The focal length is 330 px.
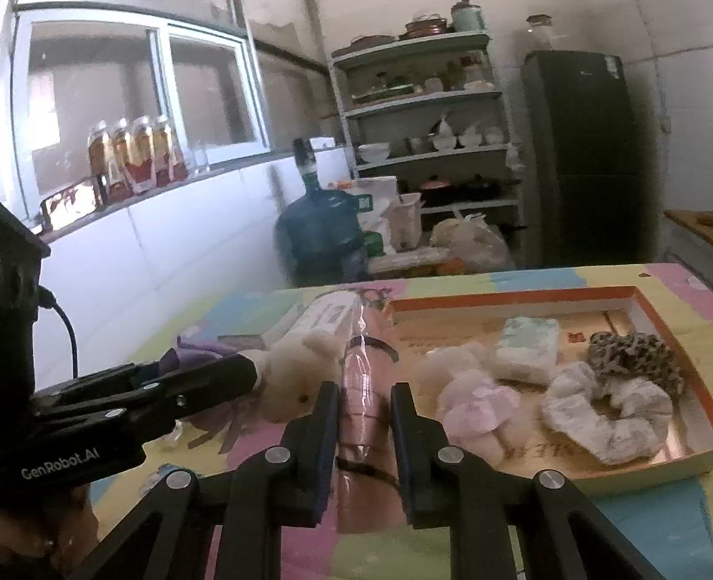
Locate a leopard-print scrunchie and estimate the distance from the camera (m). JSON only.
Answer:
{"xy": [636, 357], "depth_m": 0.170}

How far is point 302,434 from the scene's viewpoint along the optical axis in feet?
0.291

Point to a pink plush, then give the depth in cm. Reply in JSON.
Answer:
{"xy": [476, 400], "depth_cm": 20.3}

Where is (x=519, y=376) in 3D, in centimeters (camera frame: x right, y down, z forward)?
(13.3, 7.0, 23.9)

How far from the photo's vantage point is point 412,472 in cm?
7.3

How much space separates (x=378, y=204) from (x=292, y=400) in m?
1.310

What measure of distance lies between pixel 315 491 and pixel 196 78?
121.1 centimetres

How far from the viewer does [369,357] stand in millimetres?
123

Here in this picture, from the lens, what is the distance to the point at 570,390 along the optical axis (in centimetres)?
20.0

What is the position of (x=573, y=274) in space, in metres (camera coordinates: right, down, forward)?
(0.310, -0.026, 0.396)

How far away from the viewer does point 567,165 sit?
140.8cm

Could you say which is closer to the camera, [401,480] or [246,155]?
[401,480]

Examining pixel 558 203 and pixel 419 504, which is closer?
pixel 419 504

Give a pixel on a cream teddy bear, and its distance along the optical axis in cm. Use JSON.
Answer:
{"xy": [300, 368], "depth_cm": 14.6}

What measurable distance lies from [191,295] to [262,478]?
0.737m

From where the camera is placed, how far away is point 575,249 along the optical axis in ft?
5.144

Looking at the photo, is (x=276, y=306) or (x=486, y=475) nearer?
(x=486, y=475)

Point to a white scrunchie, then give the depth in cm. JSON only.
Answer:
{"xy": [609, 416], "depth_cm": 17.5}

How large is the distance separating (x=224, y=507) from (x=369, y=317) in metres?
0.094

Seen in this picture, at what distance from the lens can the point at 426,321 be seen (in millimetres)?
366

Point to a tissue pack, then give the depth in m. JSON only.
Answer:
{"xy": [529, 347], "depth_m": 0.243}

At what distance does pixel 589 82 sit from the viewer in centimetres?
113.6
